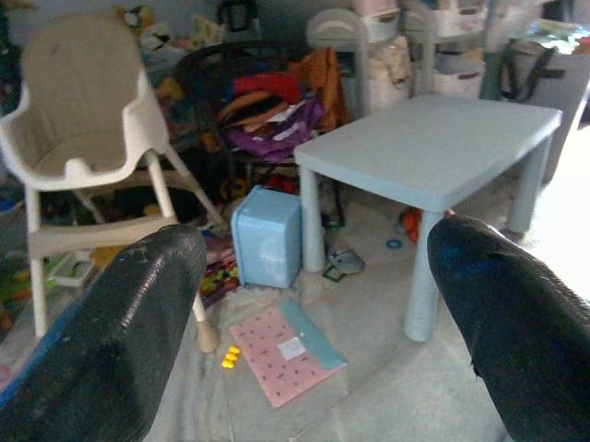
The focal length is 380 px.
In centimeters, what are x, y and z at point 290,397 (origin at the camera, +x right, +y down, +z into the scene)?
(-2.0, 43.6, 91.5)

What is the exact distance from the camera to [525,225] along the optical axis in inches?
50.67

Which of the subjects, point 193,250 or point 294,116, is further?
point 294,116

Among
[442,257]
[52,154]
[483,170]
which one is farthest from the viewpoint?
[52,154]

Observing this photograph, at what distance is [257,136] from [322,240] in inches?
15.99

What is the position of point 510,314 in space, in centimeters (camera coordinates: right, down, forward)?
(3.9, 1.7, 6.8)

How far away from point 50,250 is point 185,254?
115.9 centimetres

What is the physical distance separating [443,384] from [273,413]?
412mm

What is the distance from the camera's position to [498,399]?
74 mm

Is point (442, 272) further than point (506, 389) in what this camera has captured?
Yes

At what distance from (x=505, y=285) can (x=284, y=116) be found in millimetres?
1273

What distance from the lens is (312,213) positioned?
1158mm

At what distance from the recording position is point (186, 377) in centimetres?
101.7

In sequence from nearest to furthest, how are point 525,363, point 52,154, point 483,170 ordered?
point 525,363, point 483,170, point 52,154

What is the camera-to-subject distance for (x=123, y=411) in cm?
6.5

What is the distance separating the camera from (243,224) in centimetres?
110.9

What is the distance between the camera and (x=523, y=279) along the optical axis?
0.069 metres

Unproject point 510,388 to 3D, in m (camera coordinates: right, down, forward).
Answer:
(0.039, 0.031, 0.069)

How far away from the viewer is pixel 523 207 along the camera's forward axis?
1.259m

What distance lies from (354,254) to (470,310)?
1.233 meters

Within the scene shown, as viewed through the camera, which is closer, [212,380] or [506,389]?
[506,389]

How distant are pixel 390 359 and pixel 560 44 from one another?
134.1 centimetres

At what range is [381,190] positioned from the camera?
34.24 inches
